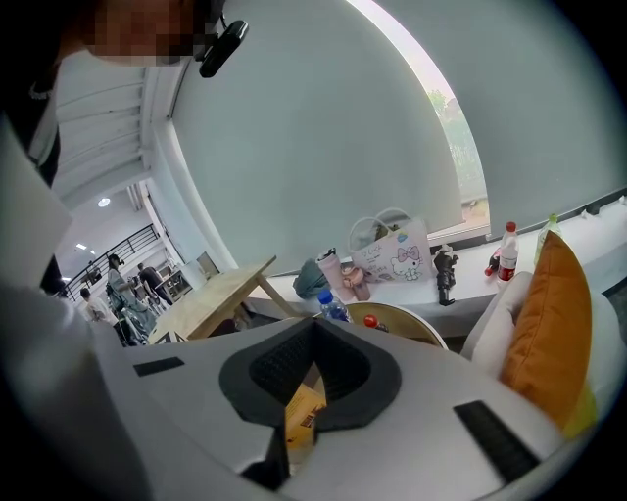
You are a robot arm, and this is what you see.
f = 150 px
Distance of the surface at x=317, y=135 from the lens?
54.2 cm
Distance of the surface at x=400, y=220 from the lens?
58.8 cm
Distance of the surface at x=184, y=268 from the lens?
101.5 cm
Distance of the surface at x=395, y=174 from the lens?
50.6 cm
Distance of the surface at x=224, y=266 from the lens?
127.7 cm
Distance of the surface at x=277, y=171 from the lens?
71.8 cm
